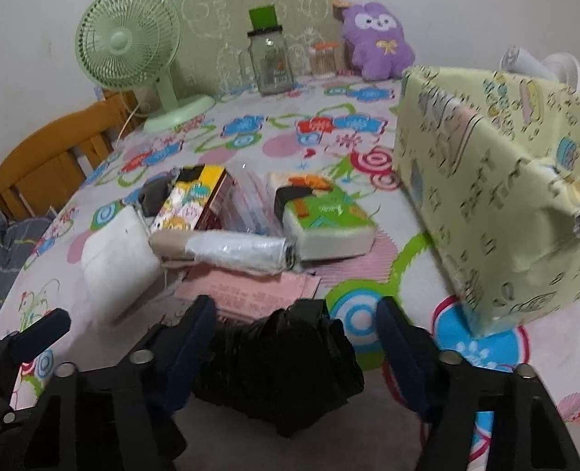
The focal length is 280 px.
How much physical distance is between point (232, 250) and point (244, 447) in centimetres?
10.9

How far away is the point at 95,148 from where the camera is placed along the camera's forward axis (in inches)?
25.93

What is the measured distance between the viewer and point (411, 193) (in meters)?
0.198

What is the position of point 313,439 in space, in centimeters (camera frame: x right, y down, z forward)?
(1.0, 9.4, 10.5)

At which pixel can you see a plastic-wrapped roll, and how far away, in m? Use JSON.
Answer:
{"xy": [229, 251], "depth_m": 0.163}

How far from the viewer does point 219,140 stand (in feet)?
1.250

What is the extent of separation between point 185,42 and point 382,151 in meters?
0.578

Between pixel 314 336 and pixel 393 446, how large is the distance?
7.0 centimetres

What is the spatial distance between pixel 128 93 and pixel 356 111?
1.930ft

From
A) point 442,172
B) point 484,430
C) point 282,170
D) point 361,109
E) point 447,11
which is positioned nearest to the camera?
point 484,430

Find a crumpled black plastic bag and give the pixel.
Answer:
[279,363]

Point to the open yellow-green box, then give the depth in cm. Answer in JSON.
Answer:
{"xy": [527, 198], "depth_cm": 6.8}

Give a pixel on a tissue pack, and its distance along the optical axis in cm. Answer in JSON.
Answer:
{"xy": [325, 217], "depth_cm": 16.4}

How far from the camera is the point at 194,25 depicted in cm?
50.5

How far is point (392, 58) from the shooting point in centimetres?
45.1

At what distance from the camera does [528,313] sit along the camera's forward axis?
0.093 meters

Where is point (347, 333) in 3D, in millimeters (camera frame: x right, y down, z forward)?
(31, 53, 144)

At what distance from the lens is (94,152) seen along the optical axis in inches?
26.35

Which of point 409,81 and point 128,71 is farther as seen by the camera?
point 128,71

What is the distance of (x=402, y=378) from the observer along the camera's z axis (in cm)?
7.9

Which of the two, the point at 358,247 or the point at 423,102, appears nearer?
the point at 423,102
